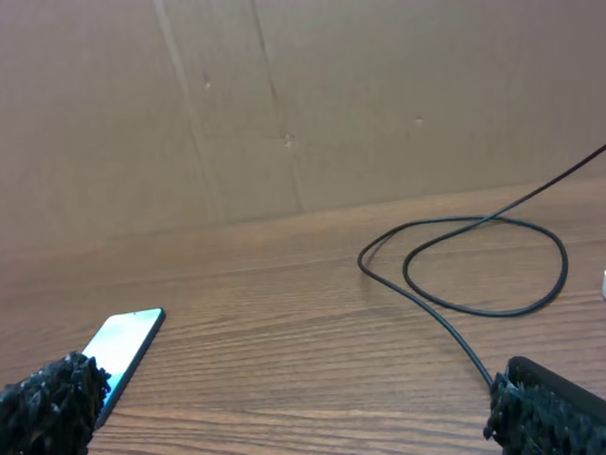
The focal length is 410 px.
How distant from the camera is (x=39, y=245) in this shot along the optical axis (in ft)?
2.645

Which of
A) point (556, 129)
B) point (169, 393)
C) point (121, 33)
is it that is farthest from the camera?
point (121, 33)

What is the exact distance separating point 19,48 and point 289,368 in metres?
0.653

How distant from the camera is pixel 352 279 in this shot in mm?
453

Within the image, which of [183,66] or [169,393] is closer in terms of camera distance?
[169,393]

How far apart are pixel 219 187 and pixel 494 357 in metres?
0.484

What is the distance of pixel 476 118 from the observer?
0.542m

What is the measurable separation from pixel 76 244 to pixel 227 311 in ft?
1.584

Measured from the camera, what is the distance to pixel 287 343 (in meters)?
0.382

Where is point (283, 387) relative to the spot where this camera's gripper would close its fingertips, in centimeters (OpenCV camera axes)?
(-1.6, 9.6, 24.1)

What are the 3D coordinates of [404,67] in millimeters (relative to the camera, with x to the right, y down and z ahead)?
(133, -209, 534)

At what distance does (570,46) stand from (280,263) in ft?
1.439

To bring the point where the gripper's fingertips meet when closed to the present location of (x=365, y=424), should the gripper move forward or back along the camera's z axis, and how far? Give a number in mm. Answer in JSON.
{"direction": "forward", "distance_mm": 193}

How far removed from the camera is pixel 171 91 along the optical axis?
61.5 cm

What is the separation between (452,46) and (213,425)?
499 millimetres

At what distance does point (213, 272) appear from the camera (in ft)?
1.789

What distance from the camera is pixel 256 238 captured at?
24.00 inches

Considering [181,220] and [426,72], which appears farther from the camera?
[181,220]

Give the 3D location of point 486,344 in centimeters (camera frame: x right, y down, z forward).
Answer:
(14.6, 9.3, 32.5)

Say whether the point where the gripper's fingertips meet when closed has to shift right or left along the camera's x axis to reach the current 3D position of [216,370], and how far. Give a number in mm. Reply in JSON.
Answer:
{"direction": "left", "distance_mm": 79}

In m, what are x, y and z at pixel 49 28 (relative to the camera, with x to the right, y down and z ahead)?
(-0.381, -0.299, 0.611)

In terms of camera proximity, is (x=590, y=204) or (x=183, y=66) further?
(x=183, y=66)

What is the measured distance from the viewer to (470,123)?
546 mm

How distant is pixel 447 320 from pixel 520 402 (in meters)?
0.289

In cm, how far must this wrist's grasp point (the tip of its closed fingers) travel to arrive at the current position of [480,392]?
24.4

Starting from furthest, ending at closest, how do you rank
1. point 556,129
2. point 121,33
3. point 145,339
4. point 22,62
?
point 22,62 > point 121,33 > point 556,129 > point 145,339

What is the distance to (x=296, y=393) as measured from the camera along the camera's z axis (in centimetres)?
32.7
